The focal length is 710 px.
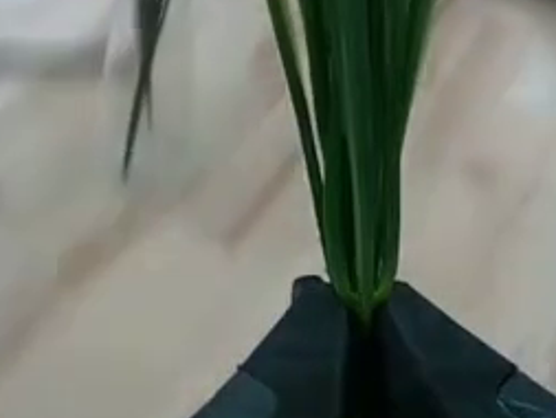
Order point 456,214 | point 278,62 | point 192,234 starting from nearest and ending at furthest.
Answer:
point 192,234 < point 456,214 < point 278,62

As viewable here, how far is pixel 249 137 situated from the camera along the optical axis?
17.70 inches

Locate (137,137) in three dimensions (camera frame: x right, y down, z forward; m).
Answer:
(-0.084, -0.043, 0.428)

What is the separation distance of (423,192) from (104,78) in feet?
0.71

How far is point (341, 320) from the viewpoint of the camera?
90mm

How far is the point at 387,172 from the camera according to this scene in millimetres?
100

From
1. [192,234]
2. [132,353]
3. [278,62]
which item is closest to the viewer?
[132,353]

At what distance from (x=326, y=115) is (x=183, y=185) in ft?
1.04

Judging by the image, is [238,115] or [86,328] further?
[238,115]

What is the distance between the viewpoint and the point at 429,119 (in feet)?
1.64

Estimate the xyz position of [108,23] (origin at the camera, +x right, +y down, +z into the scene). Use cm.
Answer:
(-11.8, -13.0, 49.5)

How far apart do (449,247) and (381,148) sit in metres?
0.34

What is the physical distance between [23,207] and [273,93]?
18.5 centimetres

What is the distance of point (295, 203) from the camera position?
42.0 centimetres

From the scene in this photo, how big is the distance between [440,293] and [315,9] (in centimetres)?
32.0

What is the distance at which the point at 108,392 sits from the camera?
0.32 metres

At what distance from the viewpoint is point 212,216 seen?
1.315 feet

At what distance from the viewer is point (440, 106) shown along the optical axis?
511 mm

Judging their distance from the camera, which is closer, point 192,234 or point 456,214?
point 192,234

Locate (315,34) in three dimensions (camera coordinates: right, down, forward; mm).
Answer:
(5, -24, 98)

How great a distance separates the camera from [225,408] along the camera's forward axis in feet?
0.22
